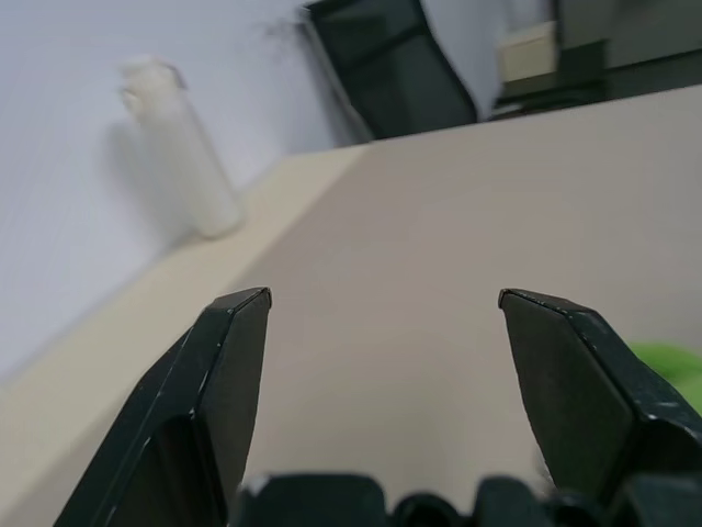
please estimate depth for the point at 106,306
a) 326 mm
b) 189 mm
c) 561 mm
d) 110 mm
c
What's the camera depth reading for the point at 566,318?
a) 351 mm
b) 75 mm
c) 35 mm
d) 163 mm
b
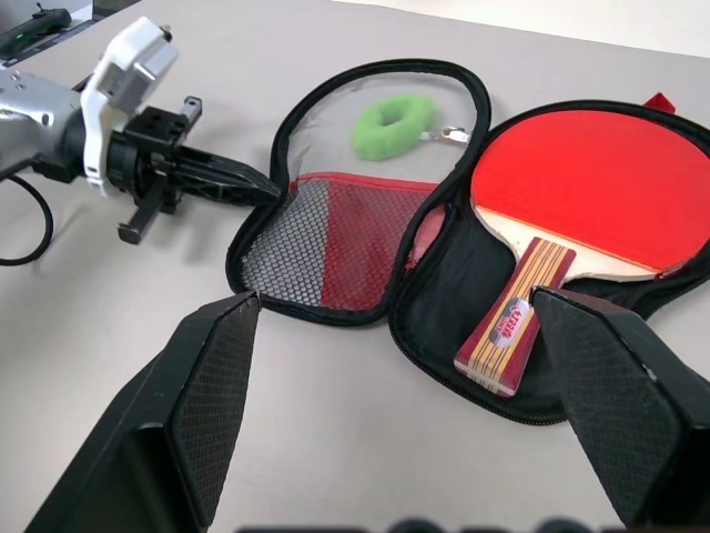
please estimate depth for the point at 626,267
a) 120 mm
b) 534 mm
c) 57 mm
d) 253 mm
d
What's the camera depth reading for the point at 179,301?
a) 286 mm
b) 131 mm
a
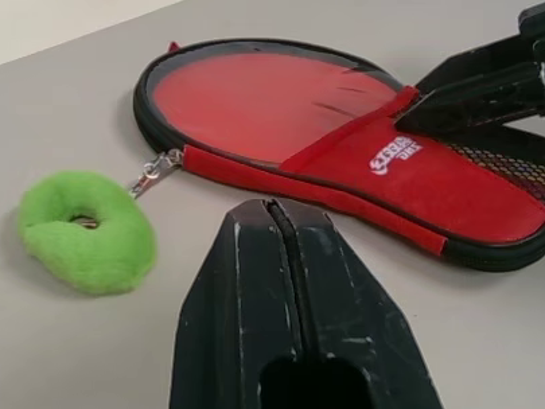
please estimate depth for the point at 485,154
a) 285 mm
b) 186 mm
a
What's the camera depth reading for the point at 537,155?
a) 289 mm
b) 200 mm
a
